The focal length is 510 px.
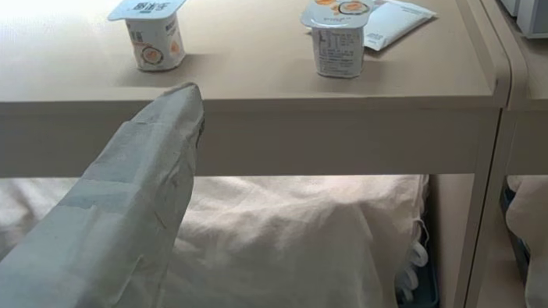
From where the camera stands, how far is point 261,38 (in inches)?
22.33

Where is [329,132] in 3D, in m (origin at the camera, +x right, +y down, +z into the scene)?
(0.054, -0.021, 0.490)

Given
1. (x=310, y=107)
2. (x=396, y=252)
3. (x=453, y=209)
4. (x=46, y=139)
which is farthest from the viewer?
(x=396, y=252)

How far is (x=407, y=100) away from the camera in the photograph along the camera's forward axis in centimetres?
45.4

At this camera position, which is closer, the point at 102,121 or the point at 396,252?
the point at 102,121

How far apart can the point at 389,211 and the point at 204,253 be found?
28.6 cm

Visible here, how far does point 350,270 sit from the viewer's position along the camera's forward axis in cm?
74.9

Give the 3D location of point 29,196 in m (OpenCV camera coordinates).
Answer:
(-0.379, 0.065, 0.873)

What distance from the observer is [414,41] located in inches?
20.74

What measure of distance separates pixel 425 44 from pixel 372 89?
105 mm

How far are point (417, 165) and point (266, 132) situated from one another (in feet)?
0.513

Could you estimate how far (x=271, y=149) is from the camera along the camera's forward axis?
513 mm

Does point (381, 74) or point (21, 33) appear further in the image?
point (21, 33)

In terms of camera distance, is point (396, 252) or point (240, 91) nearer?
point (240, 91)

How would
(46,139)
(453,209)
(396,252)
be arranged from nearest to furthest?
(46,139) < (453,209) < (396,252)

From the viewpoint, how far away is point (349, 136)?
0.491 metres

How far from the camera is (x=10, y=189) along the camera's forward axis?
0.892 m

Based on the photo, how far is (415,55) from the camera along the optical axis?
1.661 feet

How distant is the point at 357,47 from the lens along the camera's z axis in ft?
1.526

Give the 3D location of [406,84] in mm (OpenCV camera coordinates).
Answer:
(125, -66, 467)

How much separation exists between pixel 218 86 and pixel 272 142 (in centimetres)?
7.5

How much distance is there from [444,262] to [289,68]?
389mm

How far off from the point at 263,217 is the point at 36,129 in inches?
13.75
